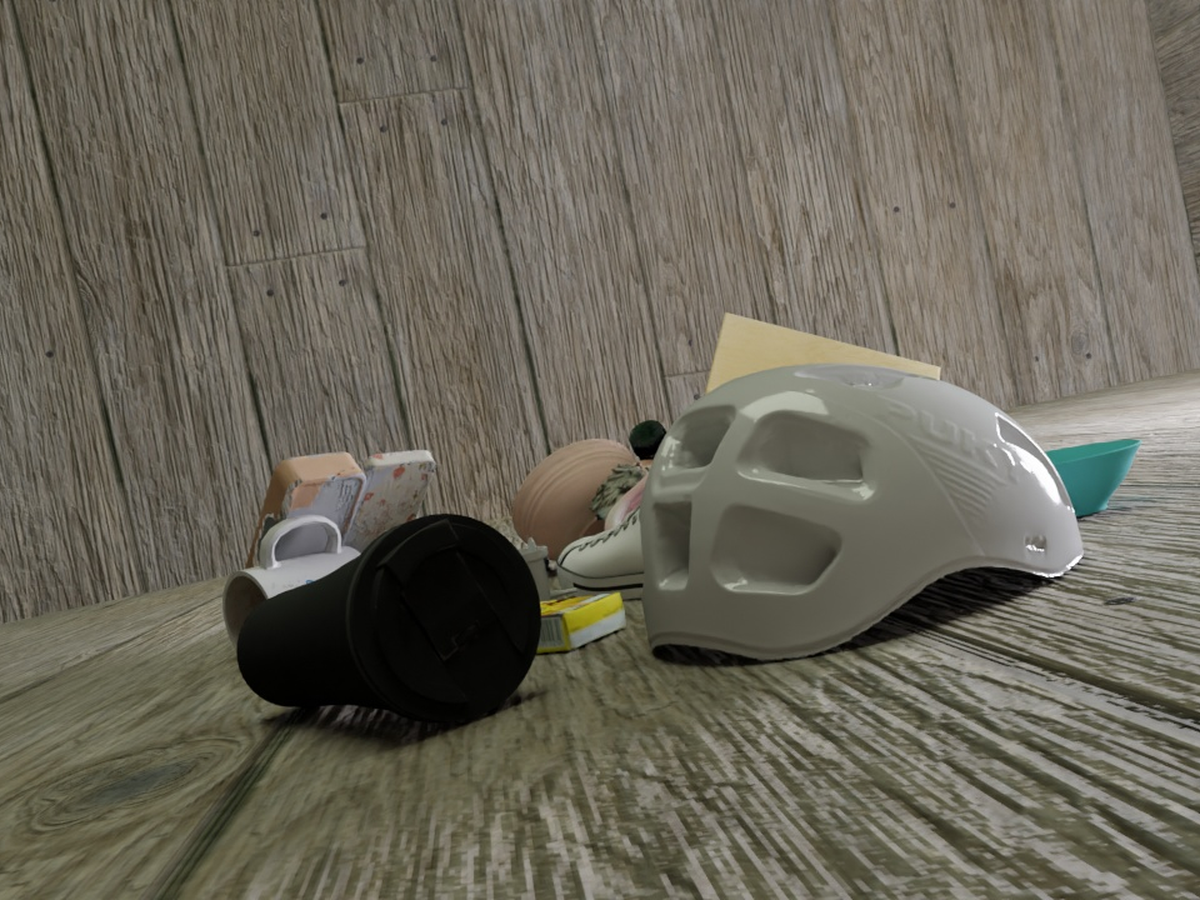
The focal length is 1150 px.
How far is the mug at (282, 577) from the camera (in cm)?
97.7
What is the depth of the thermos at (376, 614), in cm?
65.2
